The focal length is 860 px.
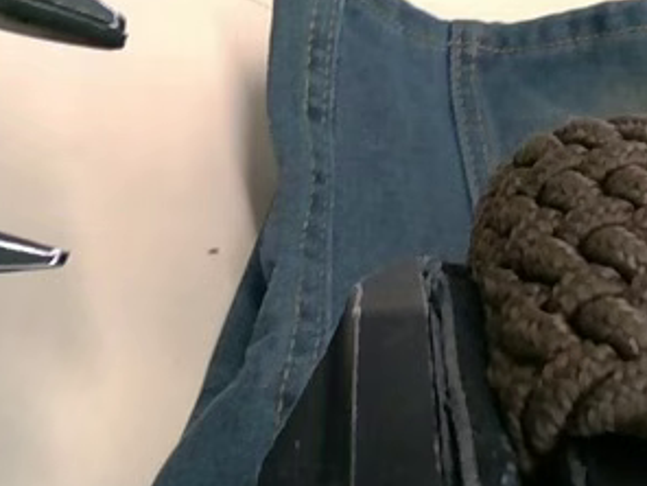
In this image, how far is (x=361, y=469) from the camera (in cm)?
6.0

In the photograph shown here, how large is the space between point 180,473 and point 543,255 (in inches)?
6.34

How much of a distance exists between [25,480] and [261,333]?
75 mm

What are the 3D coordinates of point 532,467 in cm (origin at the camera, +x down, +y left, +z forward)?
(1.7, -1.5, 6.2)

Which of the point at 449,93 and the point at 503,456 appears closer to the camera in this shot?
the point at 503,456

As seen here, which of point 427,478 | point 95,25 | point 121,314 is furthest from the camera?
point 121,314

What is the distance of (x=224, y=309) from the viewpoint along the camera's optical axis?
0.280m

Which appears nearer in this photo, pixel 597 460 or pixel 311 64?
pixel 597 460

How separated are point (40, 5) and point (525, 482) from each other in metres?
0.167

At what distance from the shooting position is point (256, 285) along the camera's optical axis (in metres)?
0.265

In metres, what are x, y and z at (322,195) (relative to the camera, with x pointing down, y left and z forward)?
(-0.015, 0.000, 0.275)

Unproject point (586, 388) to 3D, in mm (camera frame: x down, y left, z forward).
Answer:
(10, -19, 60)

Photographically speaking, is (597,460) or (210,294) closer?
(597,460)

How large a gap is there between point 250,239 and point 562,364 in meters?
0.246

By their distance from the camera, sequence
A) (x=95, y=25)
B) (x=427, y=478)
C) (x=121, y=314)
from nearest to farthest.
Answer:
(x=427, y=478)
(x=95, y=25)
(x=121, y=314)

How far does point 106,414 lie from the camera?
0.253 metres

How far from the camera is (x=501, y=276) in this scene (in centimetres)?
7.3

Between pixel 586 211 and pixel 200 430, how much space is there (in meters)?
0.165

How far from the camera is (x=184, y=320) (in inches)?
10.94

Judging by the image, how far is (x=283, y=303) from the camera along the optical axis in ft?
0.798

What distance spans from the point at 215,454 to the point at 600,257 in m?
0.161

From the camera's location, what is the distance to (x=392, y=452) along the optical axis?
0.061 metres

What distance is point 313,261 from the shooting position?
25.8cm
